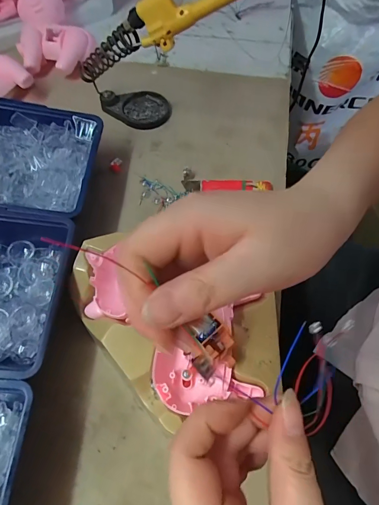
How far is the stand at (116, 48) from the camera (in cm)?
41.7
